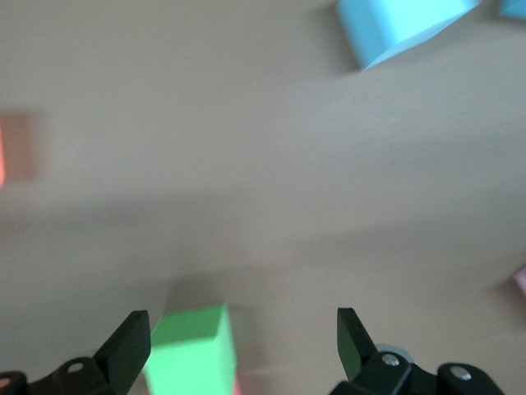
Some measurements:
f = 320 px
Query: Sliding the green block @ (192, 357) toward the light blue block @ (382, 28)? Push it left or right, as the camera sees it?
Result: Right.
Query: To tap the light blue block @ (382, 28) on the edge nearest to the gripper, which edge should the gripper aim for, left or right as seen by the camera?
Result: Left.
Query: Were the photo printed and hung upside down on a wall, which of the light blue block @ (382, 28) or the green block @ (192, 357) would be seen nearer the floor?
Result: The light blue block.
